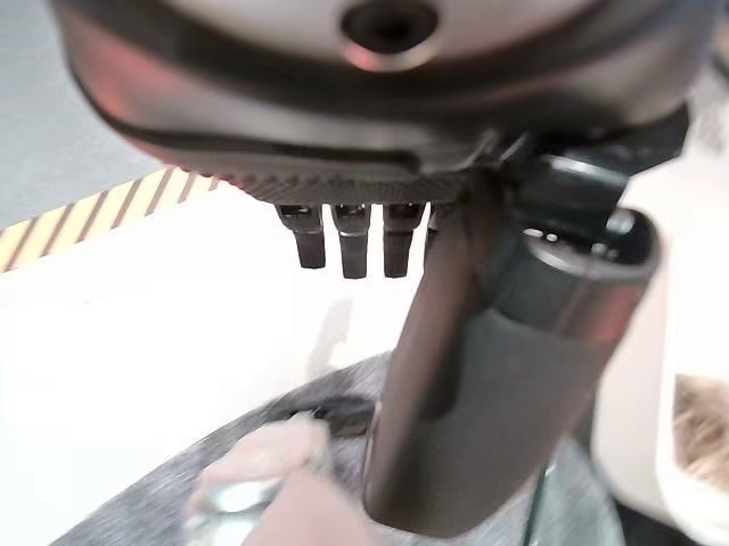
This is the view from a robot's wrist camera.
Is the point at 433,446 or the point at 382,133 the nearer one? Use a full sentence. Answer: Between the point at 433,446 and the point at 382,133, the one more in the foreground is the point at 382,133.
What distance is the point at 370,44 from the camera at? Use a full sentence. Answer: The scene depth at the point at 370,44 is 1.7in.
Taking depth into account, what's the distance between the point at 549,290 and the point at 433,446? Use a full sentence. Answer: The segment joining the point at 549,290 and the point at 433,446 has a length of 1.9in.
Is the point at 297,342 farther from the camera than the point at 426,96? Answer: yep
Estimate the camera's range to the point at 412,494. Use a full sentence. Answer: The camera is separated from the point at 412,494 by 3.5in.
Compute the depth of the point at 549,290 in camera coordinates. Use a full sentence. Answer: The point at 549,290 sits 2.0in from the camera.
